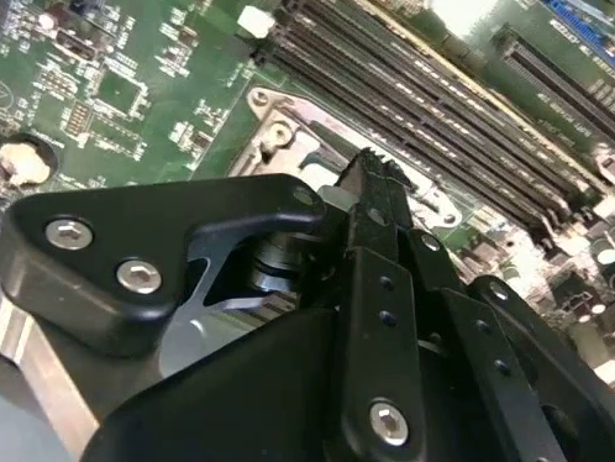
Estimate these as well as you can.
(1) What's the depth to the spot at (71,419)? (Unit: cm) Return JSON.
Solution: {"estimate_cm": 6.8}
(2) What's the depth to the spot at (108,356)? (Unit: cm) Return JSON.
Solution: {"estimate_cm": 7.1}
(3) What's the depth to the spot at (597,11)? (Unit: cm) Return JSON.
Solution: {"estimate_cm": 10.2}
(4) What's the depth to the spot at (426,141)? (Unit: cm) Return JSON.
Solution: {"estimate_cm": 18.8}
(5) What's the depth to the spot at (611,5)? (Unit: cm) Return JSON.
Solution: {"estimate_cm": 9.4}
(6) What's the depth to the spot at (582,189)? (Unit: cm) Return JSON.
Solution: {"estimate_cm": 19.0}
